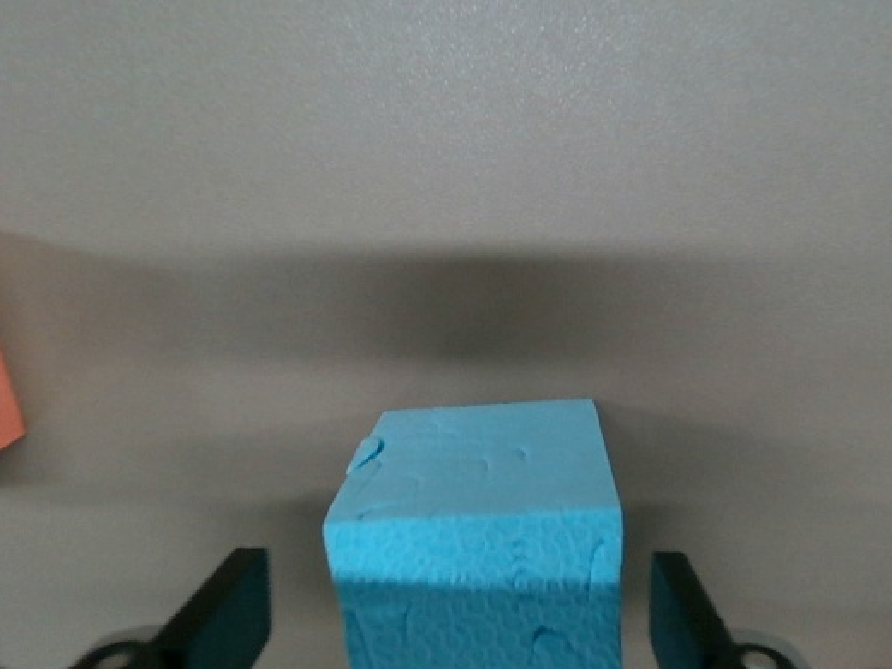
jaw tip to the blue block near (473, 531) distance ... 4.2 cm
